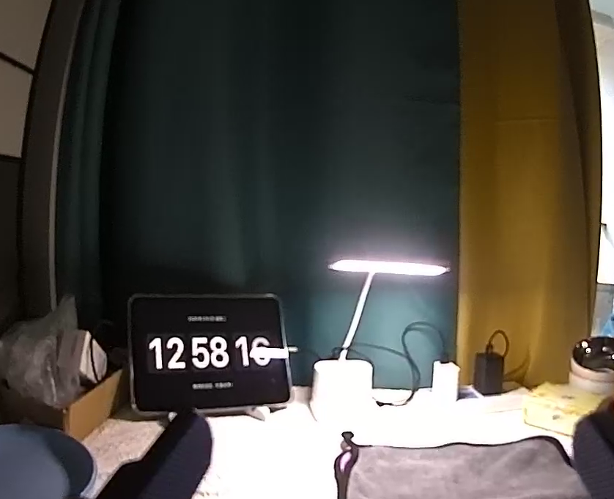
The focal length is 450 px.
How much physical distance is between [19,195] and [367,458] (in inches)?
25.10

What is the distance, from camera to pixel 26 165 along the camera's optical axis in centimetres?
59.7

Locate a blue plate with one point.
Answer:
(15, 470)

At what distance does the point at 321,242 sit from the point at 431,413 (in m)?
0.325

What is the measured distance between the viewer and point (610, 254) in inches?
83.82

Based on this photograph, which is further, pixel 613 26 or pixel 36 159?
pixel 613 26

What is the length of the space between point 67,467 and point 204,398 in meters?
0.244

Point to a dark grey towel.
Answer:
[461, 489]

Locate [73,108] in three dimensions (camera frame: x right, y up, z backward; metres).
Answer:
(-0.377, 0.227, -0.620)

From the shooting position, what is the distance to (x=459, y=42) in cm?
66.4

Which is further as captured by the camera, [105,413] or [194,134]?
[194,134]

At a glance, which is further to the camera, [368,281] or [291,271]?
[291,271]

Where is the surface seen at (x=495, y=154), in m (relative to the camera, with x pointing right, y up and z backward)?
(0.309, 0.164, -0.692)

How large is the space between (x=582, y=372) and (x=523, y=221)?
0.890 feet

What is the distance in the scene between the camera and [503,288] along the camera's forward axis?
0.711 m

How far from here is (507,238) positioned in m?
0.701

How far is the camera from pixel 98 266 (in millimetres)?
704

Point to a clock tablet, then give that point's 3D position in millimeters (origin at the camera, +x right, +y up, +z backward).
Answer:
(210, 353), at (-149, -153, -656)

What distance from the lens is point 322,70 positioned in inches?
26.62

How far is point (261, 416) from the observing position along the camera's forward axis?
63.2 centimetres
